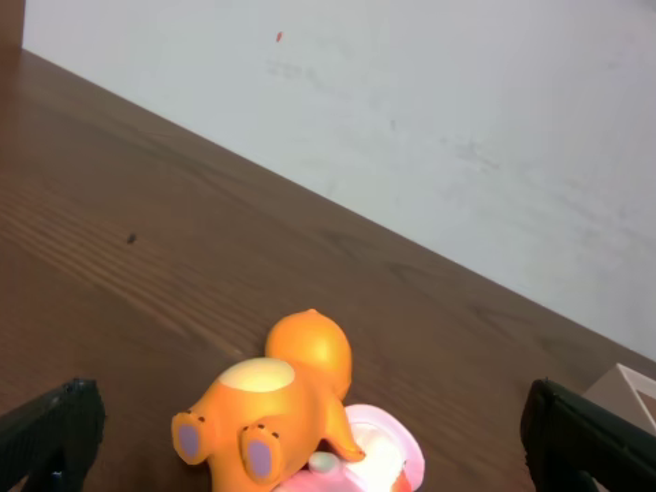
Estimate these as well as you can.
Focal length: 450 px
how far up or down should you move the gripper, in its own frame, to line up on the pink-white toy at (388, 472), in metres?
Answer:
down by 0.140 metres
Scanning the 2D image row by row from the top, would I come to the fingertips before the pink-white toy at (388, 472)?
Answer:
yes
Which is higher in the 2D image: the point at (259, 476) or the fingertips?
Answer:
the fingertips
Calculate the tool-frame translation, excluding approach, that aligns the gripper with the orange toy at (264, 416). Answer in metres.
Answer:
left by 0.019 metres / down by 0.094 metres
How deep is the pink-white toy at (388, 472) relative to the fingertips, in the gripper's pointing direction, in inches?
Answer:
~3.5 inches
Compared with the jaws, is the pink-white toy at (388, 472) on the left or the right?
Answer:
right
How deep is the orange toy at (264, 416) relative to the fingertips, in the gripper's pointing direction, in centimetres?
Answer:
~8.4 centimetres
